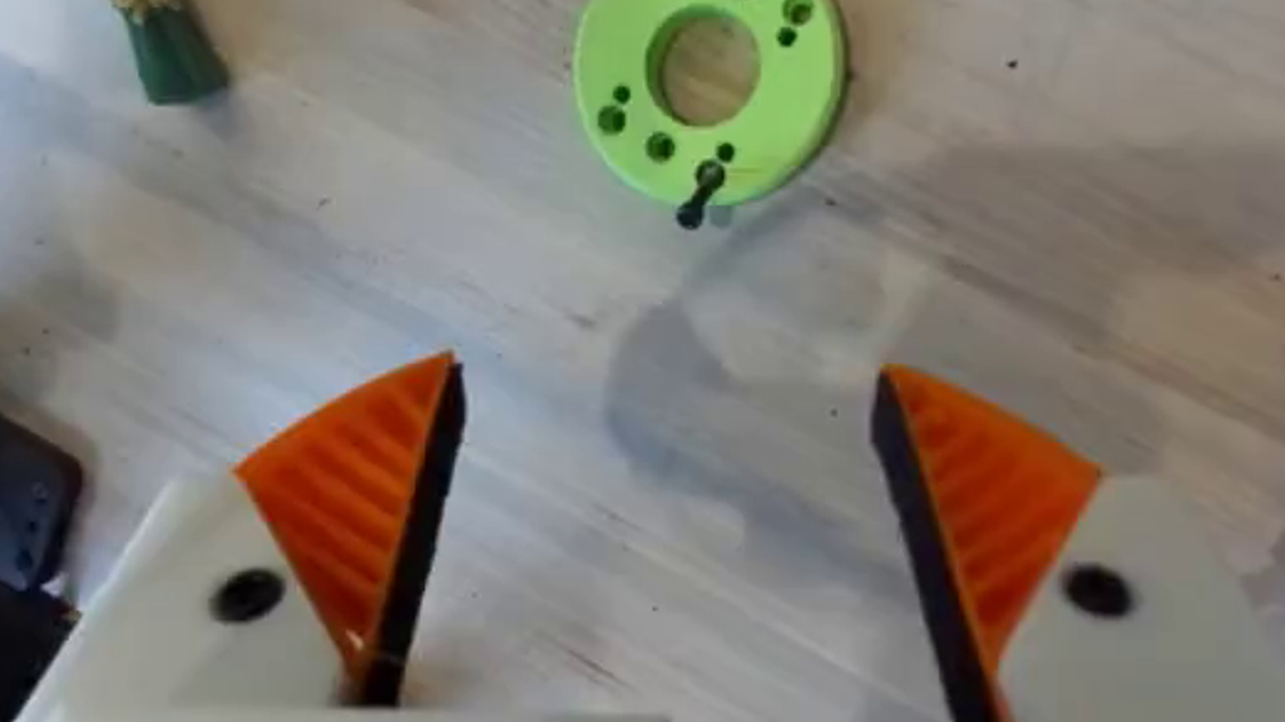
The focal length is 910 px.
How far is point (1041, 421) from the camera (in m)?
0.305
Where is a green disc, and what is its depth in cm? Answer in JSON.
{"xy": [772, 100], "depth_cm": 28.9}
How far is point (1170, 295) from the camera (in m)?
0.289
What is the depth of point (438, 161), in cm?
33.9
